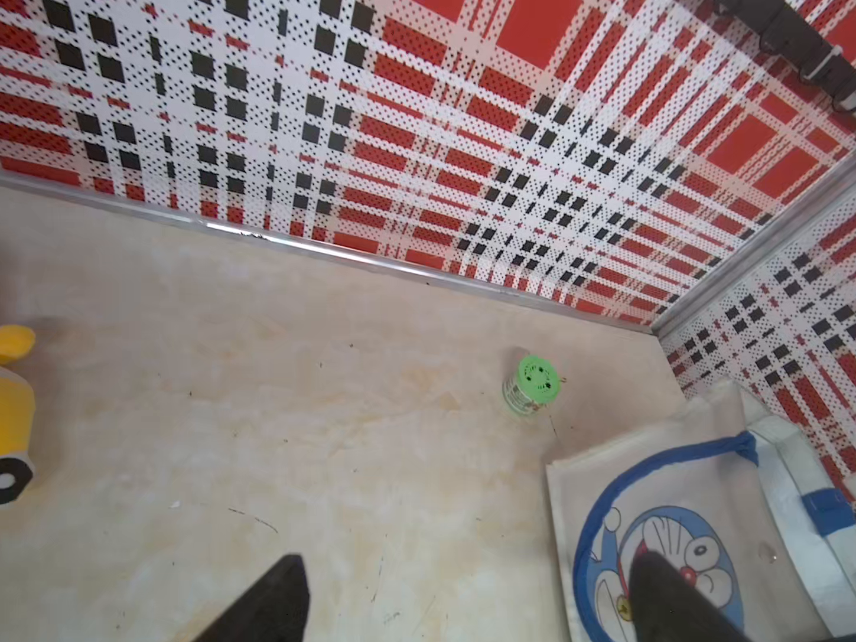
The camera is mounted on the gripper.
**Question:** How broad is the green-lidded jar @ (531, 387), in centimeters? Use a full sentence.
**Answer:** Edge to edge, the green-lidded jar @ (531, 387) spans 8.2 cm.

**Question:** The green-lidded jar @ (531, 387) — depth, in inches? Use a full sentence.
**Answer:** The green-lidded jar @ (531, 387) has a depth from the camera of 21.6 in.

